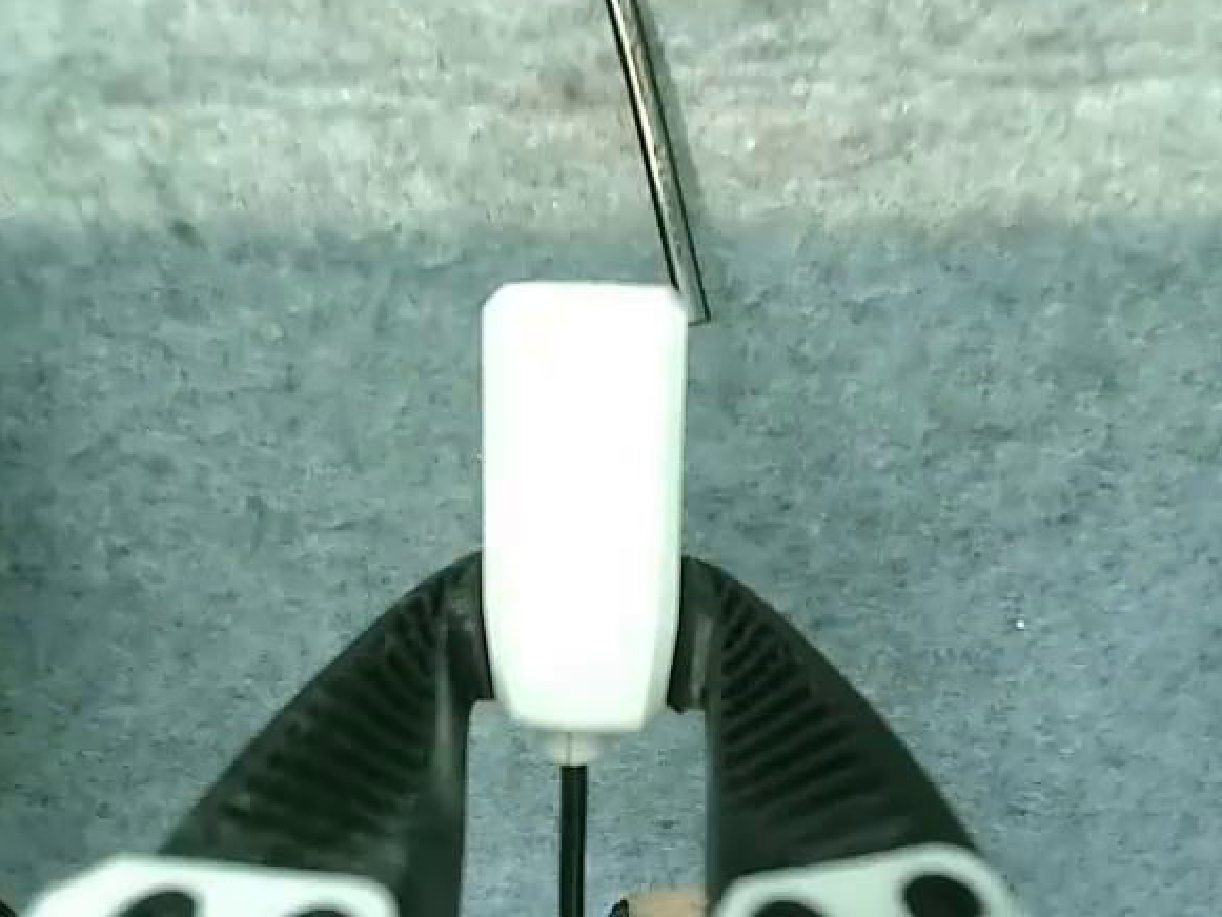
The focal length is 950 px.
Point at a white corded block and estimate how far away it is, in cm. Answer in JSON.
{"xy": [581, 476], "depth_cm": 11.0}
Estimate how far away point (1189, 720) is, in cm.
22.9
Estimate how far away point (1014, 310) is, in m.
0.19
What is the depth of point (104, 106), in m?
0.18
